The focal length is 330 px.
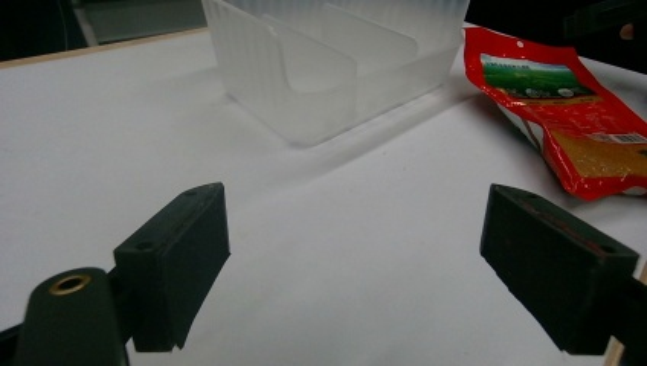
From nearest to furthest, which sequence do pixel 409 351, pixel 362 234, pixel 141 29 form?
pixel 409 351
pixel 362 234
pixel 141 29

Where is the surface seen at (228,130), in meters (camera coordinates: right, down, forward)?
(-0.081, -0.045, 0.281)

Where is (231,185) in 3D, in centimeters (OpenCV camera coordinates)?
(-6.6, 0.1, 23.5)

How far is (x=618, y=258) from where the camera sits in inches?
2.47

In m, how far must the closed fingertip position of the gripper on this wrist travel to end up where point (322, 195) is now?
0.12

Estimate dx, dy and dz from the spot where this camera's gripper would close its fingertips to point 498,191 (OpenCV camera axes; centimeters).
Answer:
(3.9, -0.5, -2.2)

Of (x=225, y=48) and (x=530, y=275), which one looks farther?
(x=225, y=48)

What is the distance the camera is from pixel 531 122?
0.28m

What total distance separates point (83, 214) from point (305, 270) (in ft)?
0.48

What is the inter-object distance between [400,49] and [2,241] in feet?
1.05

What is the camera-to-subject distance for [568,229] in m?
0.07

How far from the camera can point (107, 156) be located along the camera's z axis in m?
0.25

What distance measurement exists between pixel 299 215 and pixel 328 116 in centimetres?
8.6

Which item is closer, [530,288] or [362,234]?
[530,288]

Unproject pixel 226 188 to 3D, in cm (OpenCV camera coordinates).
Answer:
(-6.8, 0.4, 23.2)

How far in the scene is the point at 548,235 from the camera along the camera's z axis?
2.94 inches

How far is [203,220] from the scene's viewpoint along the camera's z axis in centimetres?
8.0

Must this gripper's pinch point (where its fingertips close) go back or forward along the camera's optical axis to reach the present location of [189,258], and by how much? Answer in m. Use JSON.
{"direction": "back", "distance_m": 0.040}

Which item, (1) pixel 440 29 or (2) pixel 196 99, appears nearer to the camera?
(2) pixel 196 99

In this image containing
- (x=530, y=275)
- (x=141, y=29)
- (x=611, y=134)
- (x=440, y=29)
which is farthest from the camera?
(x=141, y=29)

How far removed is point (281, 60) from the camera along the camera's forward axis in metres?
0.21

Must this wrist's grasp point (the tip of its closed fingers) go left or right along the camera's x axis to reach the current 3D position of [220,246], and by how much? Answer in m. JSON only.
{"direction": "left", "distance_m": 0.037}

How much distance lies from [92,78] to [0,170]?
139 millimetres

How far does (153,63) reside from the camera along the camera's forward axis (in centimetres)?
36.3

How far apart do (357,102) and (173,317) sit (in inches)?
9.20

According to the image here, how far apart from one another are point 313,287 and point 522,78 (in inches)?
12.35

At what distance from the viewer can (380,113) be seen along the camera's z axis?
311mm
